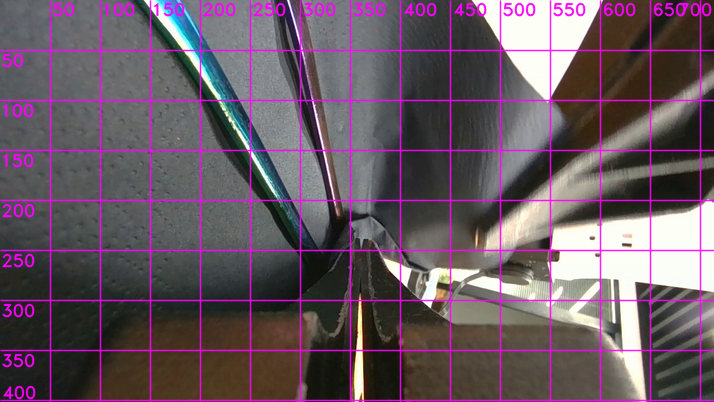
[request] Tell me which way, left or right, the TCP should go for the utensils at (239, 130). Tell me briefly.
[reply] Relative to my fingers, the utensils at (239, 130) is on my left.
